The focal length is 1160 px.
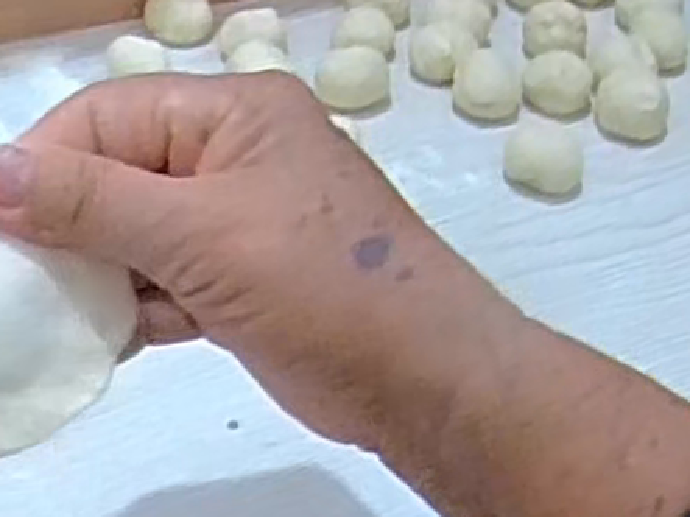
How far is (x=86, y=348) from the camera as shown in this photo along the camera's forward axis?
28.0 centimetres

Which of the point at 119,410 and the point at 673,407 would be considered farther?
the point at 119,410

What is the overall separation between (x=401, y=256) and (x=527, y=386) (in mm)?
40

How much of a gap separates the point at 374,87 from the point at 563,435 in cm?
28.8

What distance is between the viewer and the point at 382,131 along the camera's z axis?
1.677ft

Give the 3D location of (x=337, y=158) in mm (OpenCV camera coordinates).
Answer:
(-2, -23, 274)

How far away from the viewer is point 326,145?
10.85 inches

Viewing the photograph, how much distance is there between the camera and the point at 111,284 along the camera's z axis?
283mm

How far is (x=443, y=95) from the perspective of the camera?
0.526 meters

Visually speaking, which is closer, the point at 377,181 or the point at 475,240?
the point at 377,181

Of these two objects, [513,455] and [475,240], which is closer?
[513,455]

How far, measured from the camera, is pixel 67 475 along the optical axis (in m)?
0.373

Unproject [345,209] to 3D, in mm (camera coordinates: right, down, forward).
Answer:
(0, -11, 262)

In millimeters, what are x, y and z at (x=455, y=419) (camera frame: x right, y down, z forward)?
(25, 36, 257)

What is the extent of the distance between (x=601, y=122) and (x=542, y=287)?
10.2cm

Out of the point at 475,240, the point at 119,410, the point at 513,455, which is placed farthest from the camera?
the point at 475,240

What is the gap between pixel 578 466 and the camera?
0.820 feet

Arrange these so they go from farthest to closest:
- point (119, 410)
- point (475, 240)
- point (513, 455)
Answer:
1. point (475, 240)
2. point (119, 410)
3. point (513, 455)

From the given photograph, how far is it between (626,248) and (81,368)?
25.4cm

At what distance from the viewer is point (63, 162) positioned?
0.267 m

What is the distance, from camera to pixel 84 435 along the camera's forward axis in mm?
385

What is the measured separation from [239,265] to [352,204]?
30 mm

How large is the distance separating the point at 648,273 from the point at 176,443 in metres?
0.196
